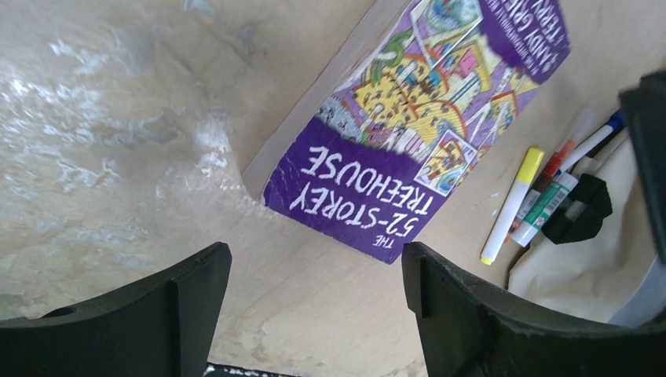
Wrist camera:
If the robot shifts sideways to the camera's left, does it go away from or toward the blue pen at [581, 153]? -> Away from
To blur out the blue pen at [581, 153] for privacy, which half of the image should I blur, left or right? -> Right
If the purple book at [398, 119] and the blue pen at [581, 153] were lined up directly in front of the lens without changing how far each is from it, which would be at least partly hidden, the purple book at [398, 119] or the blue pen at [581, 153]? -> The blue pen
